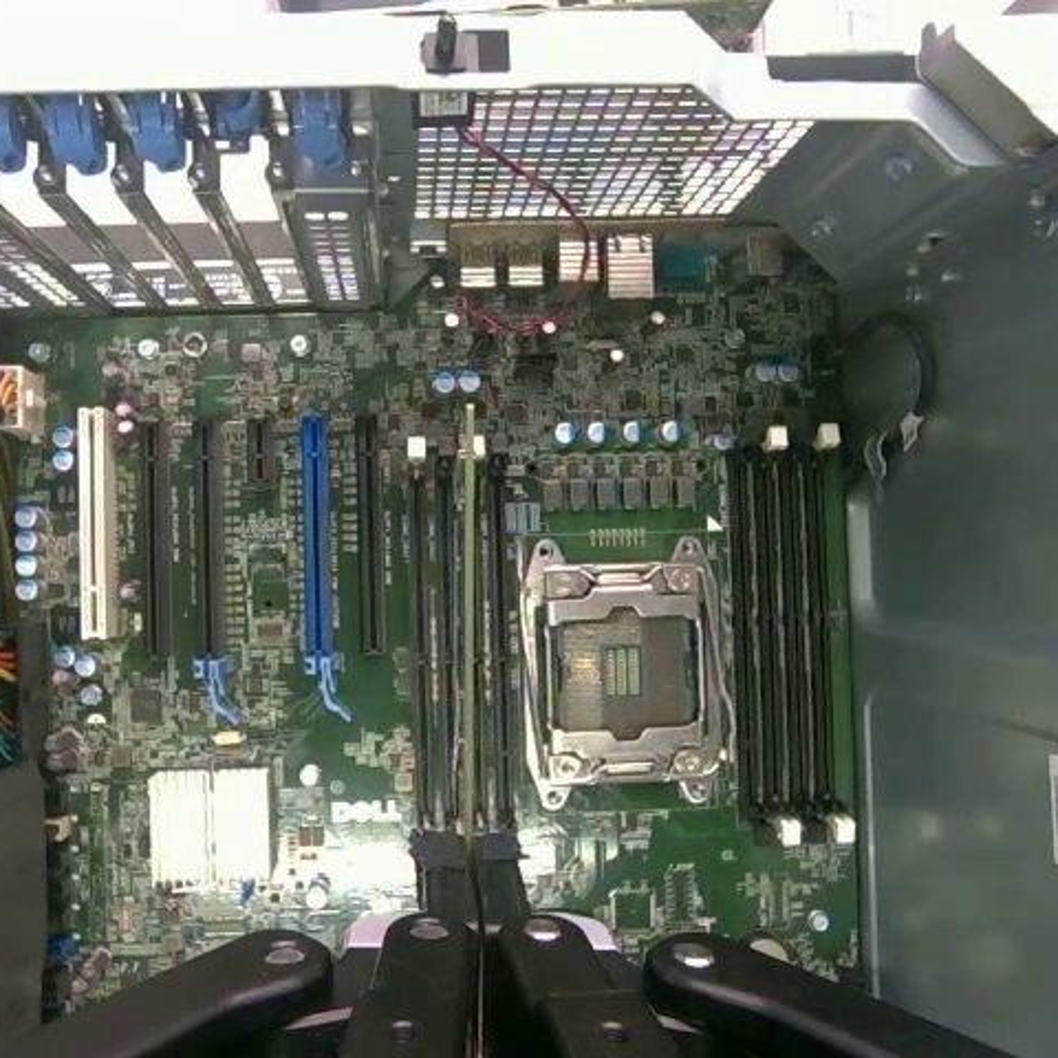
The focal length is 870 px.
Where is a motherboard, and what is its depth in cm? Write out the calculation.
Position in the image: (380, 578)
Edge pixels: (56, 651), (844, 611)
Size in the image = √((844 - 56)² + (651 - 611)²) = 789 px
Real size ≈ 30.3 cm
Depth = focal length · real size / size in the image = 870 · 30.3 / 789 = 33.4 cm
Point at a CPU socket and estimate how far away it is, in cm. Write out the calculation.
Position in the image: (620, 649)
Edge pixels: (617, 565), (630, 780)
Size in the image = √((630 - 617)² + (780 - 565)²) = 215 px
Real size ≈ 8.2 cm
Depth = focal length · real size / size in the image = 870 · 8.2 / 215 = 33.2 cm
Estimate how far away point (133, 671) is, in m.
0.33
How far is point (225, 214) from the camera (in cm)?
24.8
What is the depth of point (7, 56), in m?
0.18
